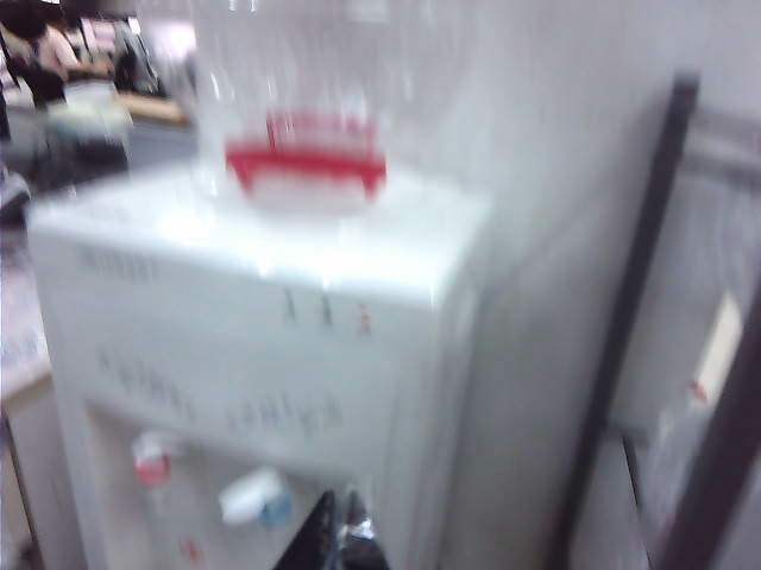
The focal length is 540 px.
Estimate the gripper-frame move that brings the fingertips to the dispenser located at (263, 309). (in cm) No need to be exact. left: 7; down: 11; forward: 22
